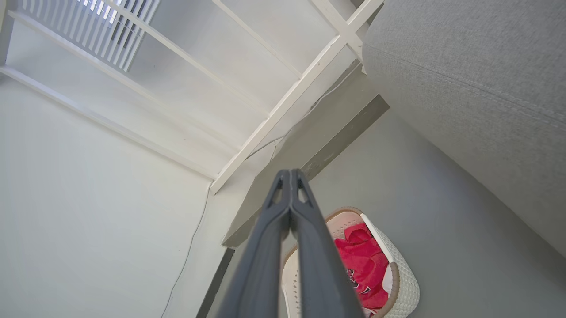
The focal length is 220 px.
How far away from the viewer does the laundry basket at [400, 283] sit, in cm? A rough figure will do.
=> 32
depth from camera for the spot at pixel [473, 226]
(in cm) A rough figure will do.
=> 39
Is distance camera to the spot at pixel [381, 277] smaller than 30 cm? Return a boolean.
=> False
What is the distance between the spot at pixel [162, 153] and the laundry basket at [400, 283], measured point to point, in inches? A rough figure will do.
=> 36
